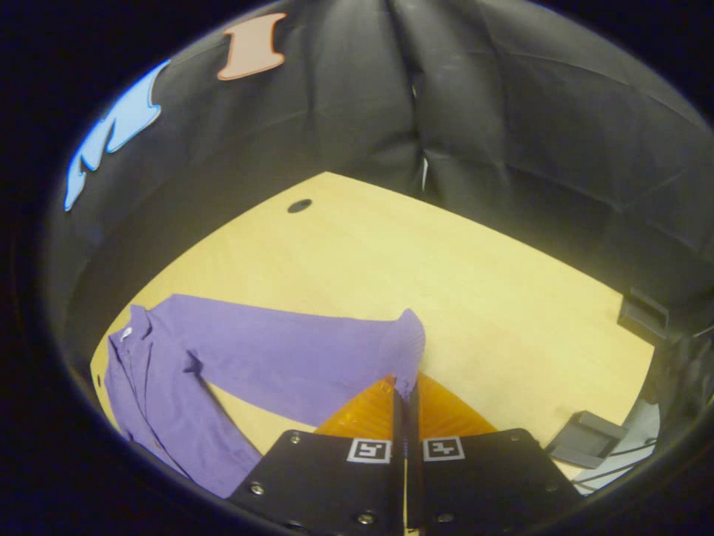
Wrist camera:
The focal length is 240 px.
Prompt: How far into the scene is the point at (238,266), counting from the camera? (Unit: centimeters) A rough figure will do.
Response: 34

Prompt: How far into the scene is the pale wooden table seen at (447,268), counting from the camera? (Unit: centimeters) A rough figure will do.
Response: 24

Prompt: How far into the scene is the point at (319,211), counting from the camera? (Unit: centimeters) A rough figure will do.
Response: 41

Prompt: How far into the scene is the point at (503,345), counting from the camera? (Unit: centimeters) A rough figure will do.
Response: 16

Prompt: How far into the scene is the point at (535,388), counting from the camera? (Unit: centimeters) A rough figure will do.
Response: 12

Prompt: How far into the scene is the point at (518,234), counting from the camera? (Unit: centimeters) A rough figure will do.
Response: 50

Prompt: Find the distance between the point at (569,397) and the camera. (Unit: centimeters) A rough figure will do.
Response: 10

